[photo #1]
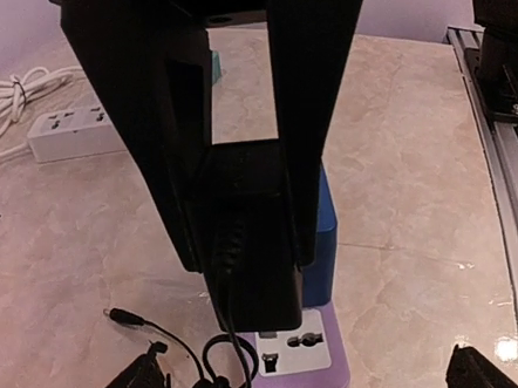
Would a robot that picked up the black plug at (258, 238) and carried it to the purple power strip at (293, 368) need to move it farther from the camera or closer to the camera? farther
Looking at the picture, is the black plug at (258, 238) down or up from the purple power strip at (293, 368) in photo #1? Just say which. up
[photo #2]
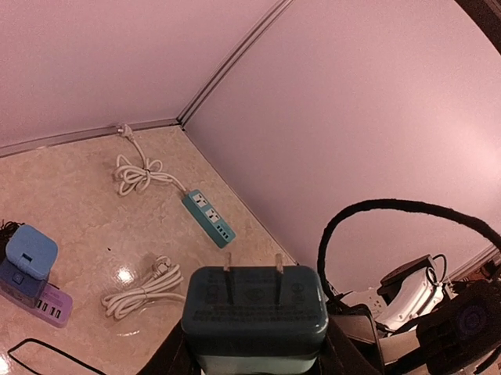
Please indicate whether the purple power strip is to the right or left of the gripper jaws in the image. left
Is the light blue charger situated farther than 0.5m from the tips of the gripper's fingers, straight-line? nope
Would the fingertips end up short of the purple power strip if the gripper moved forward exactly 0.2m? nope
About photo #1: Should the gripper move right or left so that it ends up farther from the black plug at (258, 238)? right
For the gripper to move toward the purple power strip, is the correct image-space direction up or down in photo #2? down
